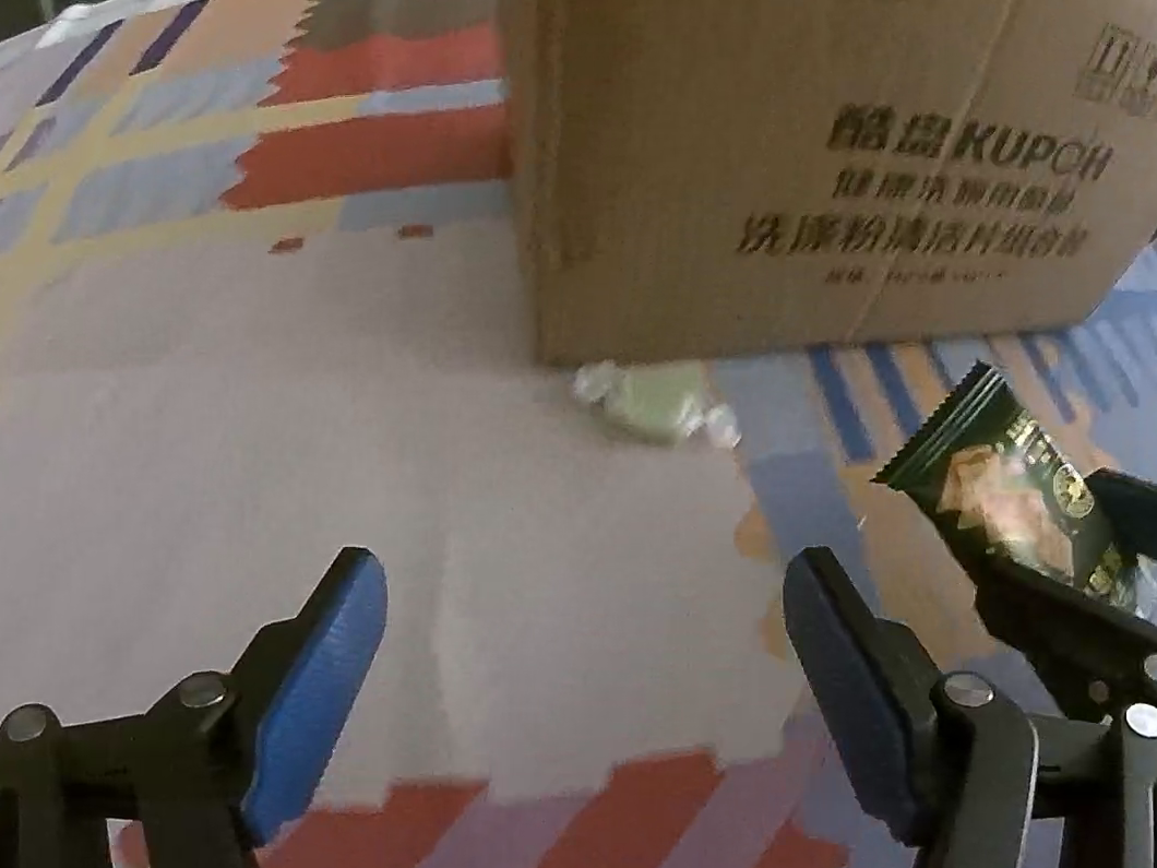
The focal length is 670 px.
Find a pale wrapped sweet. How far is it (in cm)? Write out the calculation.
Position in the image: (649, 400)
Edges: (573, 394), (731, 408)
Size in the image = √((731 − 573)² + (408 − 394)²) = 159 px
Real size ≈ 4.6 cm
Distance = focal length × real size ÷ size in the image = 670 × 4.6 ÷ 159 = 19.4 cm
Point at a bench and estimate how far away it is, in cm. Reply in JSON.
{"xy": [158, 405], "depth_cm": 18.8}
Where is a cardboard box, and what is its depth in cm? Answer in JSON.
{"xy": [824, 132], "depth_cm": 13.7}
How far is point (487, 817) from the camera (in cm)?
12.8
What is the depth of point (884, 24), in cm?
11.4
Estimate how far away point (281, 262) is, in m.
0.227
